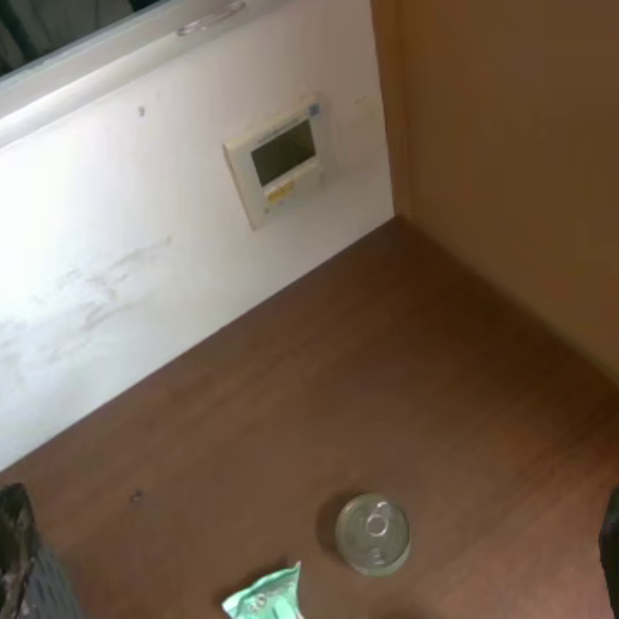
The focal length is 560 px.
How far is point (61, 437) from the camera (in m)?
0.723
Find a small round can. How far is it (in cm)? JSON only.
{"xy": [370, 527], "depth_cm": 56.4}
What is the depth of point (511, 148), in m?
0.577
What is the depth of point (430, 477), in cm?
61.8
